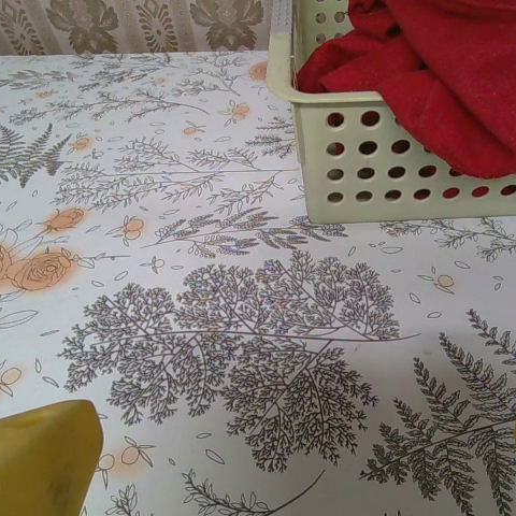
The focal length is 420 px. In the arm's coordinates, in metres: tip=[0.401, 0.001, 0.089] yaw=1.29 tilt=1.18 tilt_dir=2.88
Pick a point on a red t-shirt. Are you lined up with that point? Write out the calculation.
Red t-shirt: pixel (495, 75)
Going straight down, the gripper lands at: (319, 499)
Offset right in the picture ≈ 0.064 m
Offset up in the picture ≈ 0.096 m
Picture right, in the arm's axes = (cos(yaw), sin(yaw)) = (cos(1.29), sin(1.29)) = (0.277, 0.961)
Picture up, in the arm's axes = (-sin(yaw), cos(yaw)) = (-0.961, 0.277)
Move = offset right × picture right + offset up × picture up = 0.064 × (0.277, 0.961) + 0.096 × (-0.961, 0.277) = (-0.075, 0.088) m
New position = tip + move = (0.401, 0.001) + (-0.075, 0.088) = (0.326, 0.089) m
Length of the move = √((-0.075)² + 0.088²) = 0.116 m
Lined up (within 0.02 m)? 0.116 ≥ 0.02, so no
